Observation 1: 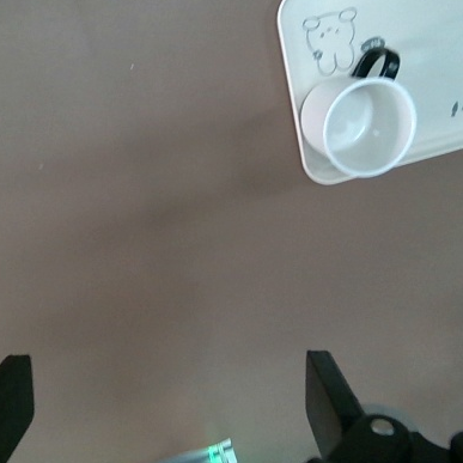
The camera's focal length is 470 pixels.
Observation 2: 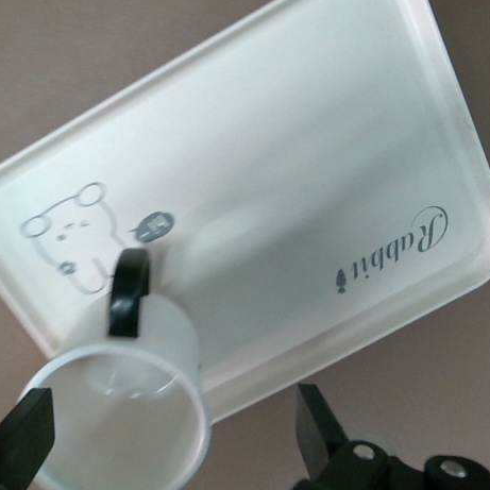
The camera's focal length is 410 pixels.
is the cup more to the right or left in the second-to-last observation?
Right.
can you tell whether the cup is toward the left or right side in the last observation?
Left.
